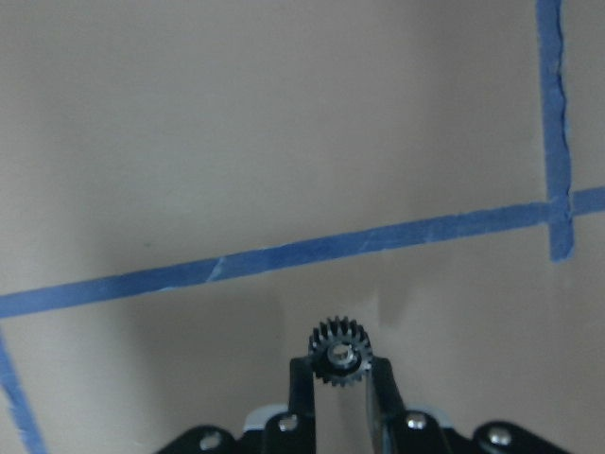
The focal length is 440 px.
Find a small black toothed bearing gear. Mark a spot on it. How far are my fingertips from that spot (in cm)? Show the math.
Where the fingertips would meet: at (338, 385), depth: about 16.0 cm
Small black toothed bearing gear: at (338, 344), depth: about 15.7 cm
Ahead = object depth - fingertip depth = 15.7 - 16.0 = -0.3 cm
Right of the fingertips: about 0.0 cm
Down from the fingertips: about -1.6 cm
Total distance = sqrt(ahead^2 + right^2 + down^2) = sqrt((-0.3)^2 + 0.0^2 + (-1.6)^2) = 1.6 cm
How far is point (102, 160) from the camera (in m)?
0.172
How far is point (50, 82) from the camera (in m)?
0.165
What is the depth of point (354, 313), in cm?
18.8
